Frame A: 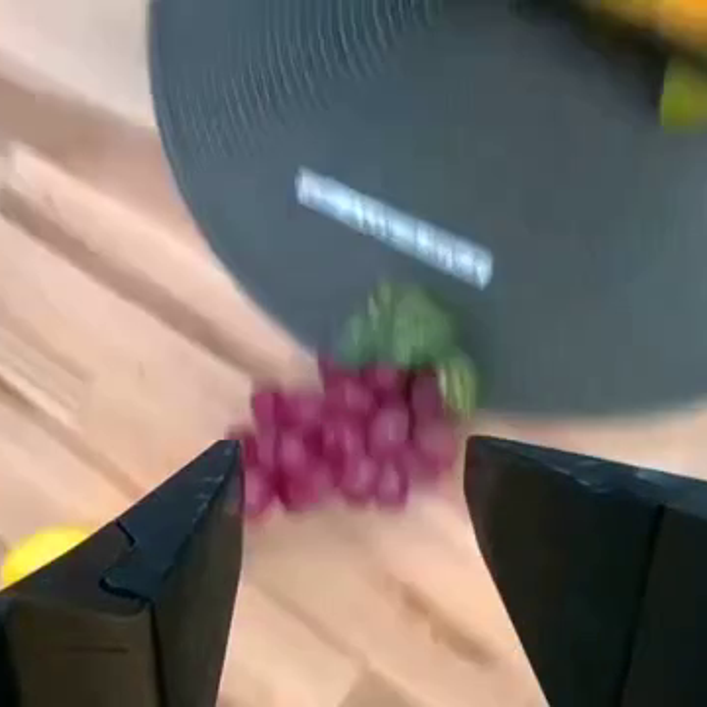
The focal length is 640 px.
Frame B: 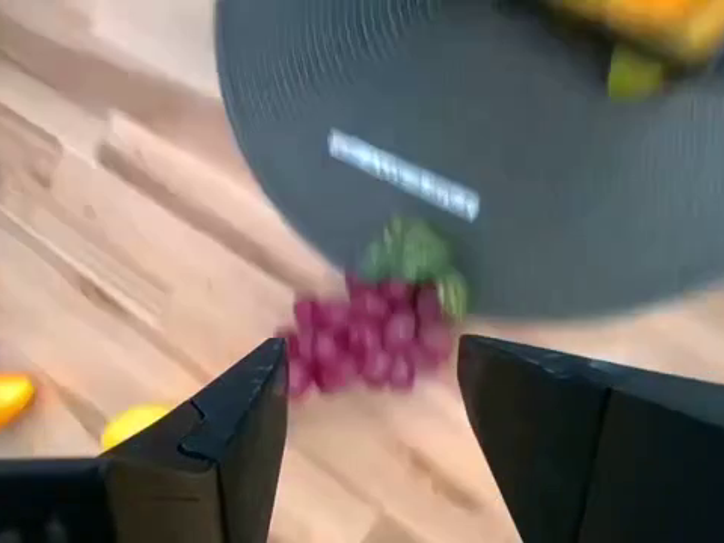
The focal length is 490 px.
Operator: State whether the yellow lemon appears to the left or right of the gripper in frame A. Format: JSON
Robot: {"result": "left"}
